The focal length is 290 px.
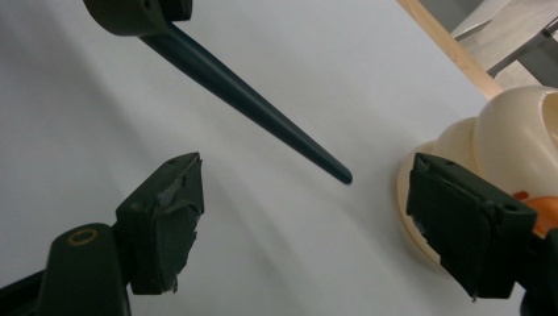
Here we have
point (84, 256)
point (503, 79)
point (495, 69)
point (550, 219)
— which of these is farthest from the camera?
point (503, 79)

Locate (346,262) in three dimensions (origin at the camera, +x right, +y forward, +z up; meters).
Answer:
(0.043, 0.180, -0.066)

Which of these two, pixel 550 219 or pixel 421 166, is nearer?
pixel 421 166

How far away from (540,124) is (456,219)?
0.342ft

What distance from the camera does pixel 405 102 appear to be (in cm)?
27.4

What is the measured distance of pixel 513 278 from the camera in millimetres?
68

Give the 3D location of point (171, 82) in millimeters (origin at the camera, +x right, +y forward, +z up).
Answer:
(-74, 197, 52)

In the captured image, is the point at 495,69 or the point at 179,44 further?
the point at 495,69

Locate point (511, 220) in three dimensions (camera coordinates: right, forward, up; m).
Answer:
(0.052, 0.064, -0.014)

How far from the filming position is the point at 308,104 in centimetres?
23.0

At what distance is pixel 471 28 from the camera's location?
5.715 feet

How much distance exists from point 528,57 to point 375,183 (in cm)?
163.9

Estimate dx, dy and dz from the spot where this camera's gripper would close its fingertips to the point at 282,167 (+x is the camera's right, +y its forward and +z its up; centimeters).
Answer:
(-0.6, 8.3, 0.0)

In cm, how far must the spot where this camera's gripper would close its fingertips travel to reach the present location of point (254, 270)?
7.7

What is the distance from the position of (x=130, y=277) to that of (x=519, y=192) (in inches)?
6.39

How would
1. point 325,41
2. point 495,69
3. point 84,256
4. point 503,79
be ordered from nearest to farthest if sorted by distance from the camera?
1. point 84,256
2. point 325,41
3. point 495,69
4. point 503,79

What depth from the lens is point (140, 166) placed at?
16.4cm

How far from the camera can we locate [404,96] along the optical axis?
27.7cm

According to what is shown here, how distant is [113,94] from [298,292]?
0.164 meters

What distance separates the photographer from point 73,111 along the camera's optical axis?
16.6 centimetres

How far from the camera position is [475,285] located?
0.231 ft

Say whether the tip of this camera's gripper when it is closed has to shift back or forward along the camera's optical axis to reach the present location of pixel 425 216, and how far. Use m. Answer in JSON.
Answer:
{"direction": "back", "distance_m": 0.023}

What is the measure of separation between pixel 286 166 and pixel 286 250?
0.056 meters

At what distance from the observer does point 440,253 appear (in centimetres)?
8.3

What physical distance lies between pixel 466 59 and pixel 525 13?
303.5 centimetres

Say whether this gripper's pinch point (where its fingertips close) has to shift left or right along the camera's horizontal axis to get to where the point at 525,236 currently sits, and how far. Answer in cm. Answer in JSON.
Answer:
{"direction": "right", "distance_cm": 4.8}

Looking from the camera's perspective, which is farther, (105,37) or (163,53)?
(105,37)
